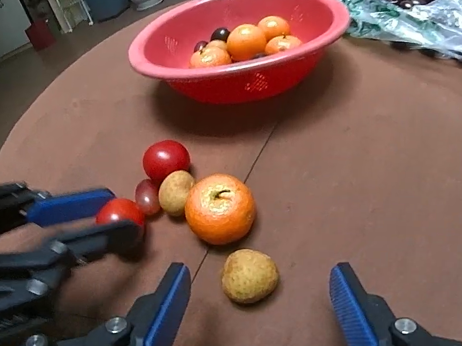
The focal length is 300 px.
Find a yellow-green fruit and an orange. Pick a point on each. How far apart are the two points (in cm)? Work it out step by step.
Yellow-green fruit: at (250, 273), depth ~ 13.2 cm
Orange: at (221, 210), depth ~ 14.8 cm
Offset across the image ~ 3.2 cm
Depth offset = 14.8 - 13.2 = 1.6 cm
Total distance = sqrt(offset across the image**2 + depth offset**2) = sqrt(3.2**2 + 1.6**2) = 3.6 cm
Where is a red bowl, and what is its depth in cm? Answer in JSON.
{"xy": [161, 49], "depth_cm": 25.3}
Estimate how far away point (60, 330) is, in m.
0.145
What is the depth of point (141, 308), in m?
0.087
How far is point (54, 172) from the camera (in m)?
0.233
